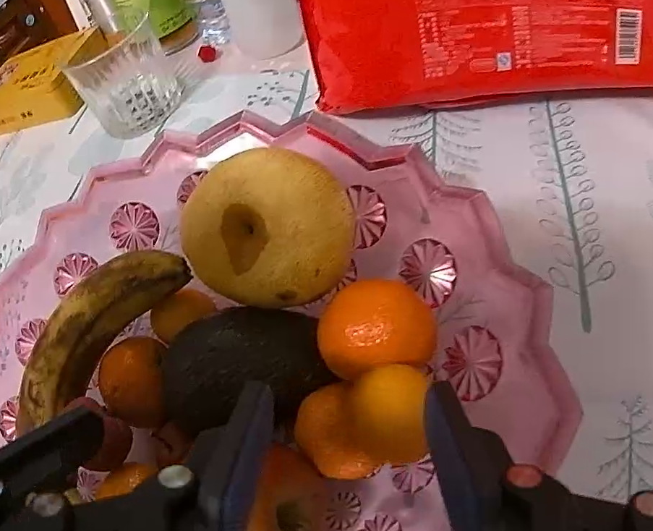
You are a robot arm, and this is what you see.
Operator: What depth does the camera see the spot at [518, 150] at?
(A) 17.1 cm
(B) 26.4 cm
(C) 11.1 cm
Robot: (B) 26.4 cm
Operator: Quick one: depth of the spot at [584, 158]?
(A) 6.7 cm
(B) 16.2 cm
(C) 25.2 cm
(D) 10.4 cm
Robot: (C) 25.2 cm
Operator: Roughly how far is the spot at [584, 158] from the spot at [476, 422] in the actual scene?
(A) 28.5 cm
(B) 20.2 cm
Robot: (B) 20.2 cm
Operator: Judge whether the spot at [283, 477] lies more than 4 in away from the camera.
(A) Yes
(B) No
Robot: (A) Yes
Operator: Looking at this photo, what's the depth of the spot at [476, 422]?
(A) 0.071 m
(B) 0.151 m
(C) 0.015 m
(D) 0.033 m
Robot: (B) 0.151 m
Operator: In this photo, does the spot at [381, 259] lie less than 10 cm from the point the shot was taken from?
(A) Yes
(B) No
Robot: (B) No
